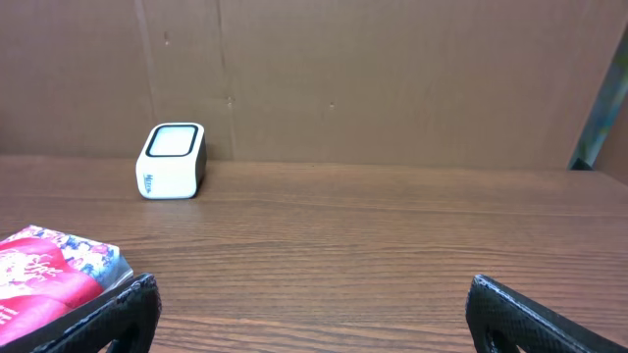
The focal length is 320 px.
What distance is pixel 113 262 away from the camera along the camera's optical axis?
0.961 ft

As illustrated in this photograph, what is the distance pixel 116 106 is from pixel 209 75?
0.659 ft

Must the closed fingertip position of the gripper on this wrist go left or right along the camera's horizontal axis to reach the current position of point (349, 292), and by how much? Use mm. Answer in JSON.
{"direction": "right", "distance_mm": 41}

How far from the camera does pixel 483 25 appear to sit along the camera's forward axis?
527mm

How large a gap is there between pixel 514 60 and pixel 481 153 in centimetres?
17.5

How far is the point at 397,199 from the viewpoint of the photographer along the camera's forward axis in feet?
1.685

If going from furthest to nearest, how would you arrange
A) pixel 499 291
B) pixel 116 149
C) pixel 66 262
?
pixel 116 149, pixel 66 262, pixel 499 291

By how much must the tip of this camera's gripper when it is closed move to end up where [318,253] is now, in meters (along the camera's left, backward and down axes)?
(-0.009, -0.296, 0.061)

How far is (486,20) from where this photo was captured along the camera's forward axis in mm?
524

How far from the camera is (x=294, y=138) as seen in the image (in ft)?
2.059

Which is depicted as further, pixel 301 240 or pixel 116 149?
pixel 116 149

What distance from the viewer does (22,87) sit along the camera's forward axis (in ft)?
1.991

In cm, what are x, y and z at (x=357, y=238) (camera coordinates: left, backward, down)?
(-6.1, -41.9, 8.4)

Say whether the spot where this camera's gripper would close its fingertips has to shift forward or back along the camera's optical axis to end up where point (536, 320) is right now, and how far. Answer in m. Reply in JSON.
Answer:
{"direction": "back", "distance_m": 0.029}

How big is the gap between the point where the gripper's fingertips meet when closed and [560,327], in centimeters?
5.9

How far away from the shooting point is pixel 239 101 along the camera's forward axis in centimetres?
60.1

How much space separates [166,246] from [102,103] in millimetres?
386

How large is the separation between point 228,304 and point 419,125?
465 mm

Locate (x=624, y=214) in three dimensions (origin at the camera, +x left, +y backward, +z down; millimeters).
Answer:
(-484, -488, 60)

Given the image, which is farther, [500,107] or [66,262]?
[500,107]

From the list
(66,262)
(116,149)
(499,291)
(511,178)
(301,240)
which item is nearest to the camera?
(499,291)

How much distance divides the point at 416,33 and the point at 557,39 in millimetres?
237

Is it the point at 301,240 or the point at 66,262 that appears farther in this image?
the point at 301,240

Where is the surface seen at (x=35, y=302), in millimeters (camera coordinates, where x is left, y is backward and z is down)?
(214, -245, 99)

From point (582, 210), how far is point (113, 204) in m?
0.730

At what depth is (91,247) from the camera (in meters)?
0.303

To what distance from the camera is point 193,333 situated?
0.939 feet
